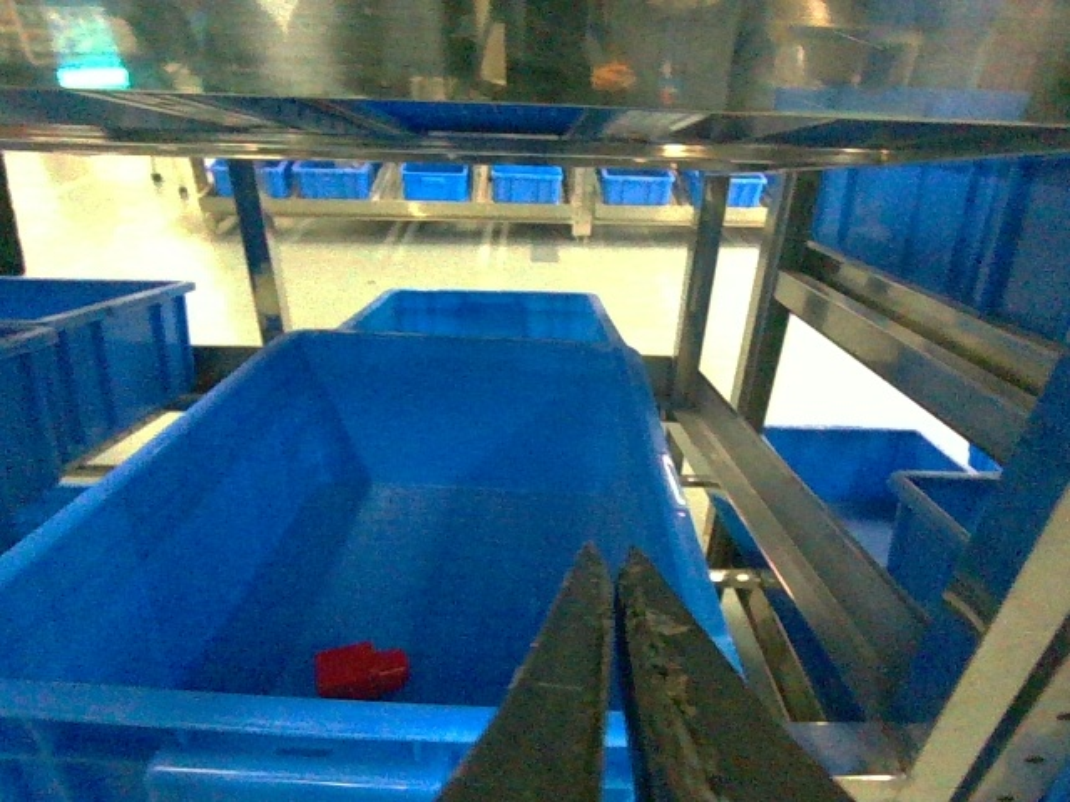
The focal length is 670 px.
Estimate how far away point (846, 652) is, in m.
0.524
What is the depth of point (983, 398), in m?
0.545
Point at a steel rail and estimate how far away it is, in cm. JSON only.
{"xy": [786, 520], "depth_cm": 70.7}
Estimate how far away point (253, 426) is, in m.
0.527
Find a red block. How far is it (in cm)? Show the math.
Position in the image: (360, 670)
Edge pixels: (315, 670), (408, 670)
Size in pixels = 408 − 315 = 93 px
Physical size ≈ 6.1 cm
Depth = focal length × physical size ÷ size in pixels = 670 × 6.1 ÷ 93 = 43.9 cm
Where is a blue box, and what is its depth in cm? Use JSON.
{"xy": [253, 503], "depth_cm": 52.6}
